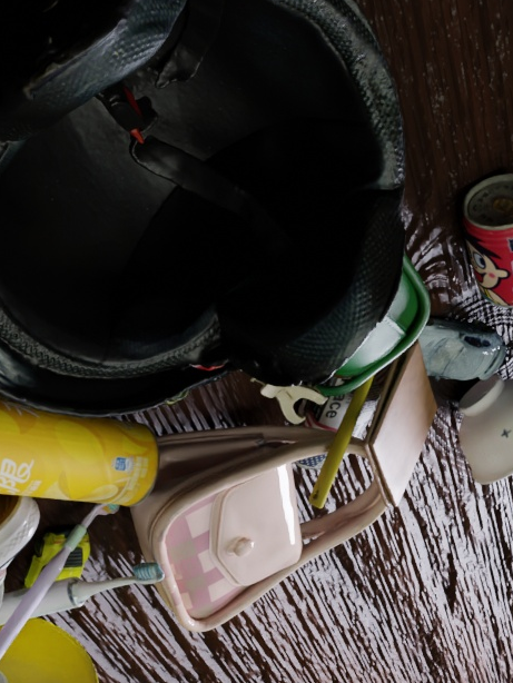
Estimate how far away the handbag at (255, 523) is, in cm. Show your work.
Endpoints: (175, 619), (378, 482)
True size ≈ 21.6 cm
Apparent size = √((378 − 175)² + (619 − 482)²) = 245 px
Focal length ≈ 1020 px
Depth = focal length × true size ÷ apparent size = 1020 × 21.6 ÷ 245 = 89.9 cm
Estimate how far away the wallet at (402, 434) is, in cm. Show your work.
Endpoints: (418, 343), (394, 505)
True size ≈ 13.8 cm
Apparent size = √((418 − 394)² + (505 − 343)²) = 164 px
Depth = focal length × true size ÷ apparent size = 1020 × 13.8 ÷ 164 = 85.8 cm
